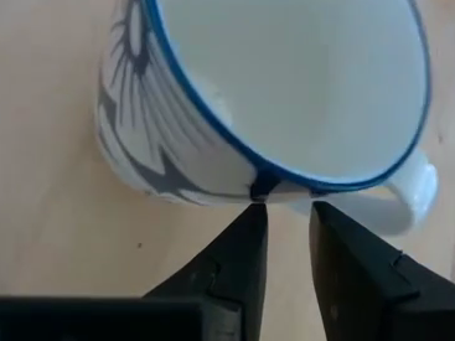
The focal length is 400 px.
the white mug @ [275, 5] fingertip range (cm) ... 6
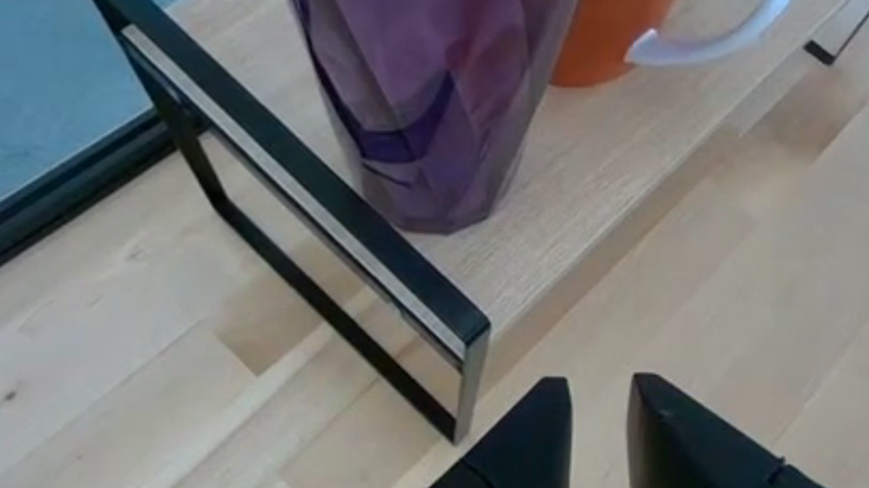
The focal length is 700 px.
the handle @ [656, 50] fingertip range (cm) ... 20
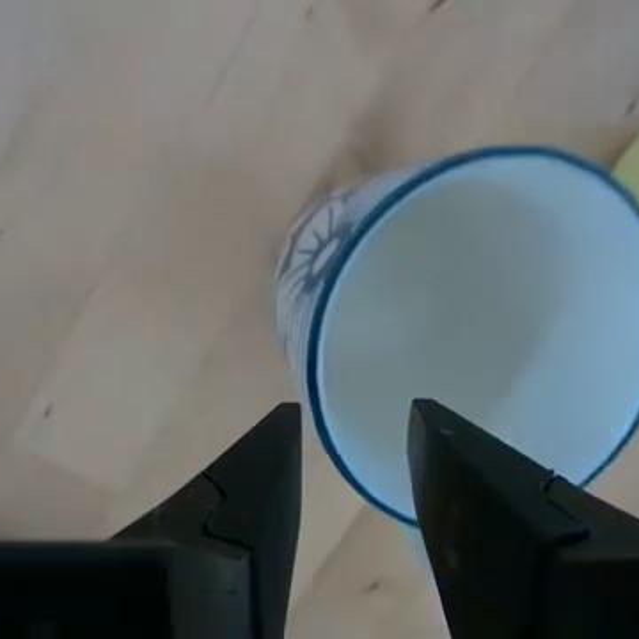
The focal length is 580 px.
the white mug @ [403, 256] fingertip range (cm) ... 13
